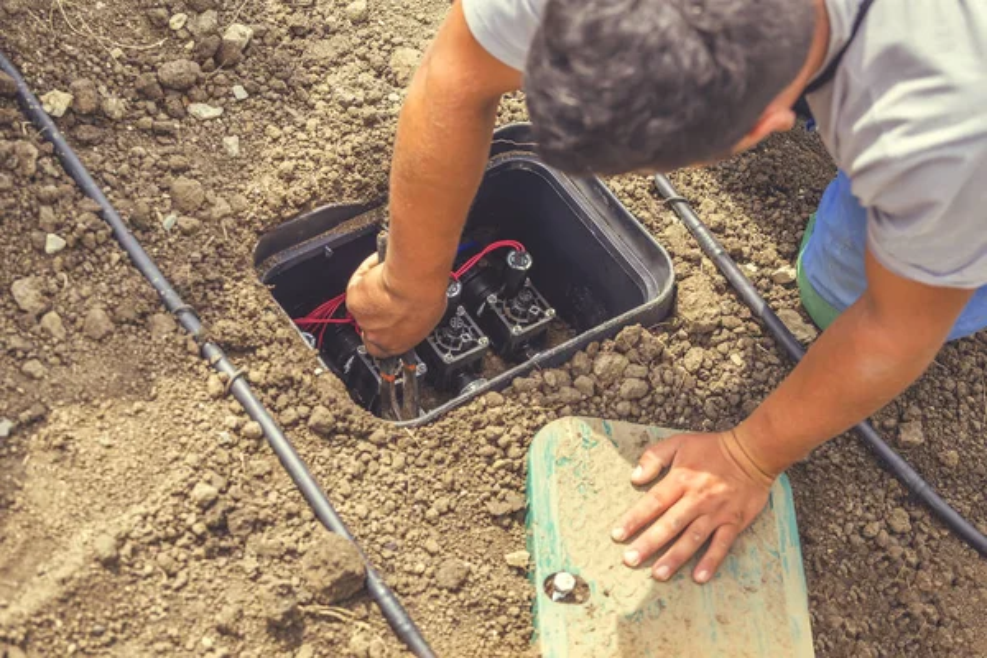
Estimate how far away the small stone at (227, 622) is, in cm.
133.6
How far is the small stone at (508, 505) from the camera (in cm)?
154.0
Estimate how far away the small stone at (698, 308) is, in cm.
179.2
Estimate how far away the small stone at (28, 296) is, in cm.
149.5
